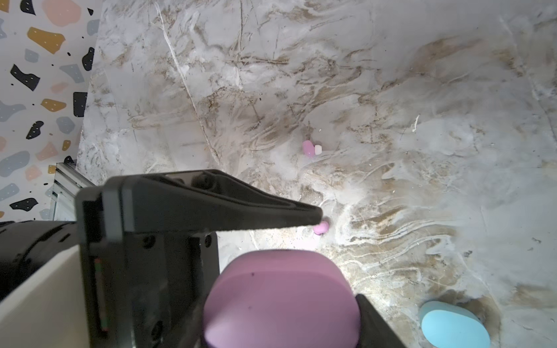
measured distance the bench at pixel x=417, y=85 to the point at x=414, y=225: 15.1 centimeters
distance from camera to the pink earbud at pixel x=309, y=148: 29.3 centimeters
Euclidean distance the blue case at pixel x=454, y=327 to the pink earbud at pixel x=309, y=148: 24.0 centimeters
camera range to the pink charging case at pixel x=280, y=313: 8.0 centimeters
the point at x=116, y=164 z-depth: 46.7 centimeters
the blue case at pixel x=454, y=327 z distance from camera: 22.6 centimeters
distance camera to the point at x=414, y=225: 25.9 centimeters
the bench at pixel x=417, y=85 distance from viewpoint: 25.4 centimeters
